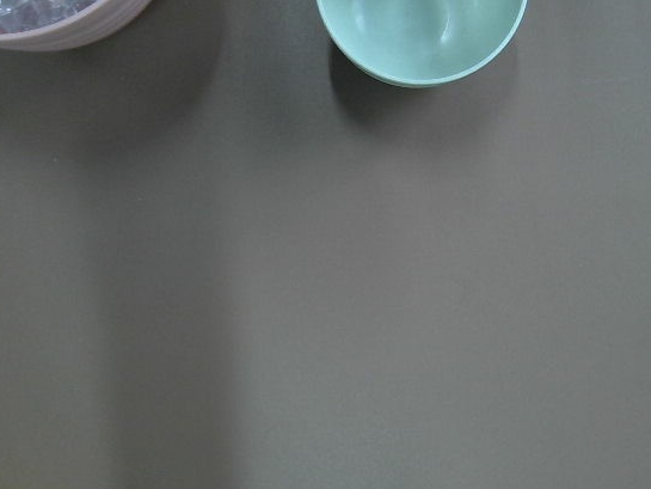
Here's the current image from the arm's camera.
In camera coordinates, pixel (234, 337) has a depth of 16 inches.
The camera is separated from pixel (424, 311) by 16 inches.
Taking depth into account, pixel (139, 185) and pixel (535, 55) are 12 inches apart.
